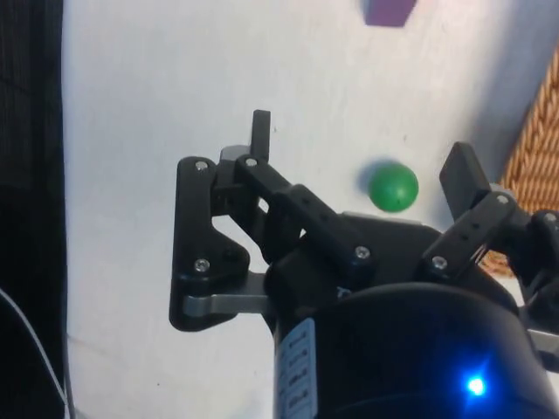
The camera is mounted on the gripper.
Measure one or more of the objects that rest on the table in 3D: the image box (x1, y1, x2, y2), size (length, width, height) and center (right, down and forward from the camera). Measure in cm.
green ball: [369, 163, 418, 213]; [4.0, 3.2, 4.0]; [10.0, -2.4, 47.0] cm

